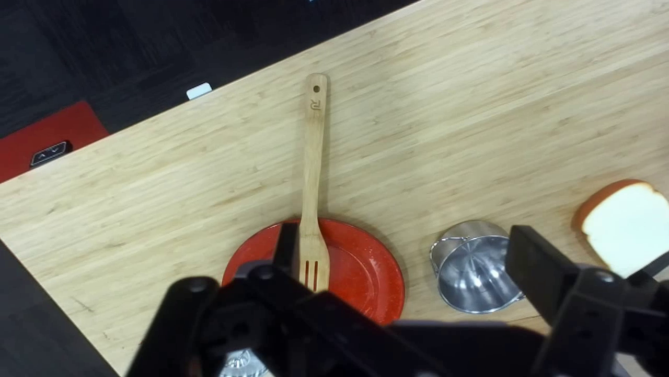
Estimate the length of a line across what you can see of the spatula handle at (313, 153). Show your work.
True size ≈ 19.0 cm
Endpoints: (311, 229), (317, 74)
Size in pixels = √((317 − 311)² + (229 − 74)²) = 155 px
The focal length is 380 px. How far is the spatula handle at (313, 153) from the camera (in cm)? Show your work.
Distance = focal length × true size / size in pixels = 380 × 19.0 / 155 = 46.6 cm
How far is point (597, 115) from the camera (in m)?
0.468
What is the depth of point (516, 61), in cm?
44.2
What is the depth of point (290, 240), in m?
0.138
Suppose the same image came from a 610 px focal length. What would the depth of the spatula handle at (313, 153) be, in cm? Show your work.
Distance = focal length × true size / size in pixels = 610 × 19.0 / 155 = 74.8 cm
